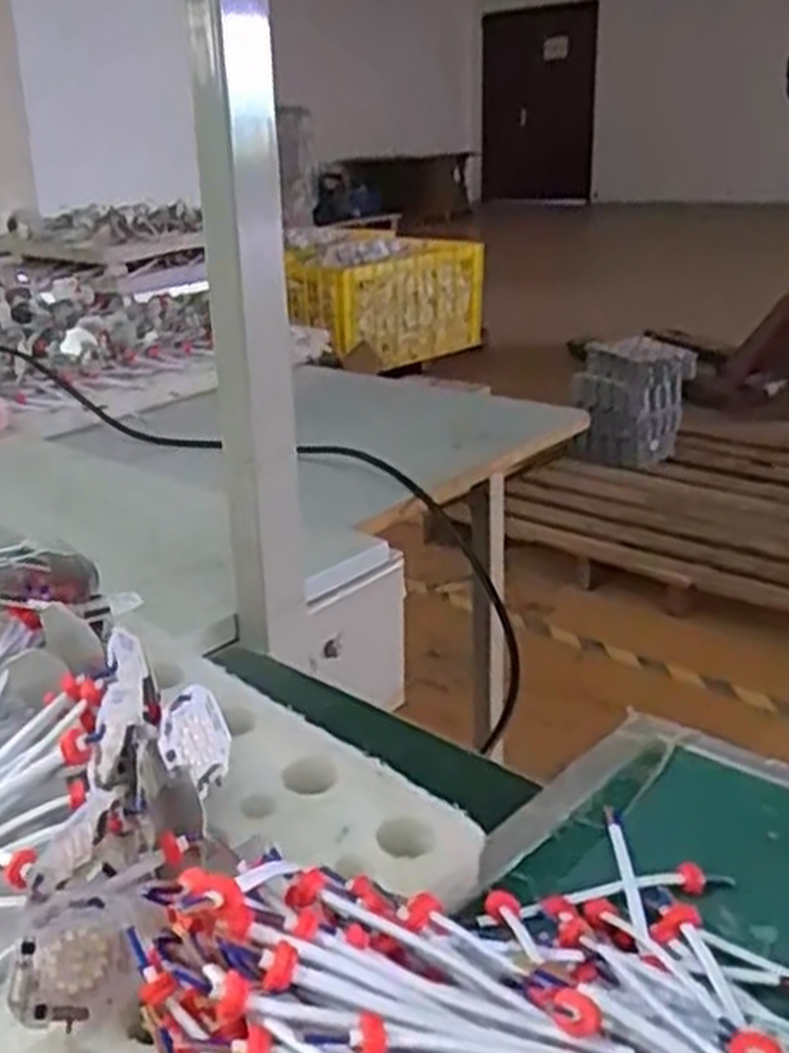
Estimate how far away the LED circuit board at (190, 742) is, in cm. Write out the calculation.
Edge pixels: (202, 684), (202, 799)
Real size: about 5.3 cm
Size in pixels = 799 - 684 = 115 px
Focal length: about 1050 px
Depth = focal length * real size / size in pixels = 1050 * 5.3 / 115 = 48.4 cm
